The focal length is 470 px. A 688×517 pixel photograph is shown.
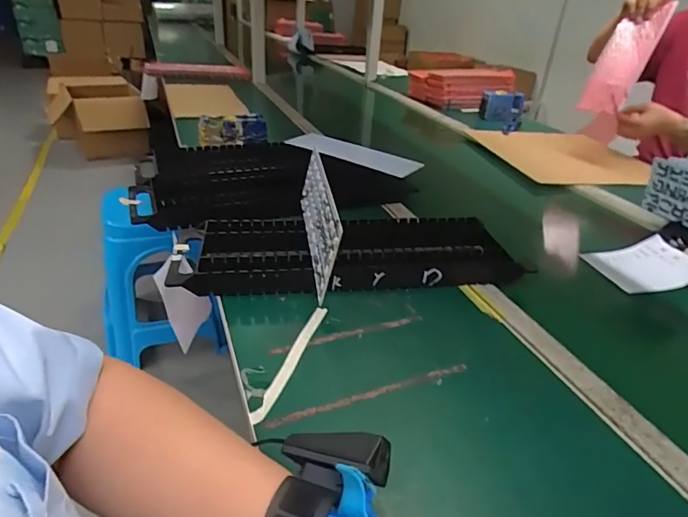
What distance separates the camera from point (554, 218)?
1.326 metres

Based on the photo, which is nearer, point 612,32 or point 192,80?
point 612,32

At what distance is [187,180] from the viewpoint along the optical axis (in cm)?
75.9

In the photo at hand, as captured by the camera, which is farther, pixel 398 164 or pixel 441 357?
pixel 398 164

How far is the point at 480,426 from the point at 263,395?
0.195 meters

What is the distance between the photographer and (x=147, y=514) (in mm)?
290

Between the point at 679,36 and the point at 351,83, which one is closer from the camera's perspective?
the point at 679,36

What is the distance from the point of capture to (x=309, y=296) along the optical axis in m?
0.556

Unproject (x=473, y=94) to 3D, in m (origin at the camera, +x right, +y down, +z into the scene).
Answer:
(0.417, -0.527, 1.492)

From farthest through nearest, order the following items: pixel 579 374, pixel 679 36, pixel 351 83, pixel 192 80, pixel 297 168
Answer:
pixel 351 83 → pixel 192 80 → pixel 679 36 → pixel 297 168 → pixel 579 374

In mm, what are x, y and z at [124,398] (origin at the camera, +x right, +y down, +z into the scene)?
(-148, 94, 315)

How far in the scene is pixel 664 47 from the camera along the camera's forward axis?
125.0cm

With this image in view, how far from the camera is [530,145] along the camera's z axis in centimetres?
123.9

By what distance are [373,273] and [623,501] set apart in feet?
1.068

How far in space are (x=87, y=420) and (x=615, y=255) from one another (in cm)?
74.4

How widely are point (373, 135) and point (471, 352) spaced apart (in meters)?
1.112

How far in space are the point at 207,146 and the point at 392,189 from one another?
15.25 inches

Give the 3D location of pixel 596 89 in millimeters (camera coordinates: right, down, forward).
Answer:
(595, -399, 1092)

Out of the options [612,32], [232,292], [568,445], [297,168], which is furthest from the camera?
[612,32]

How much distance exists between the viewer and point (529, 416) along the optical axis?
42.1 centimetres

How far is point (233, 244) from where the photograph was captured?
0.619m

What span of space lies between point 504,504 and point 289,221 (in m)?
0.450

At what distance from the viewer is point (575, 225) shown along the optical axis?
132.0 centimetres
